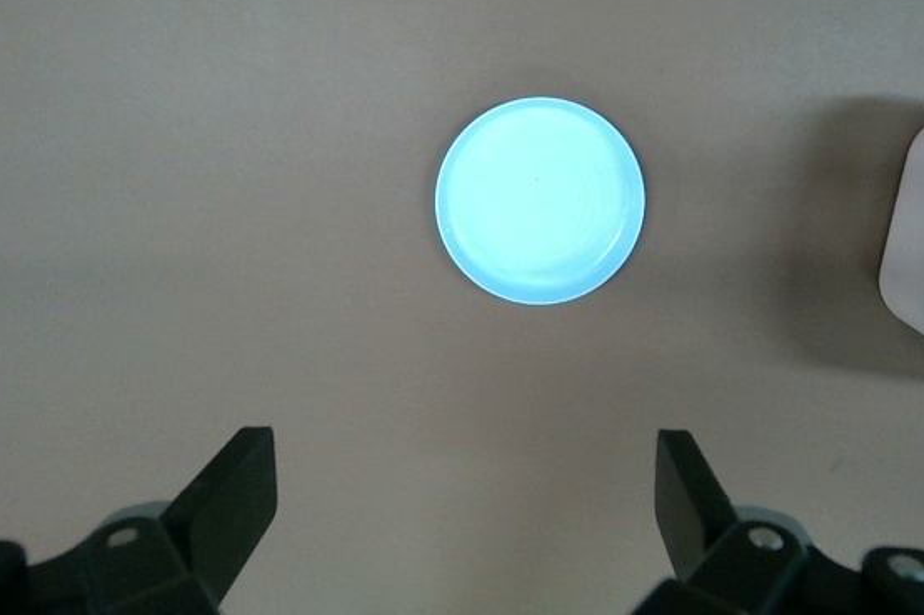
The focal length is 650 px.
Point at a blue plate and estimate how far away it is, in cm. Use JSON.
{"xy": [539, 202], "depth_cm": 58.9}
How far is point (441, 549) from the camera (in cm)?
65.2
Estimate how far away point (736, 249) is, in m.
0.598
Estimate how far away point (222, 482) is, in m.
0.123
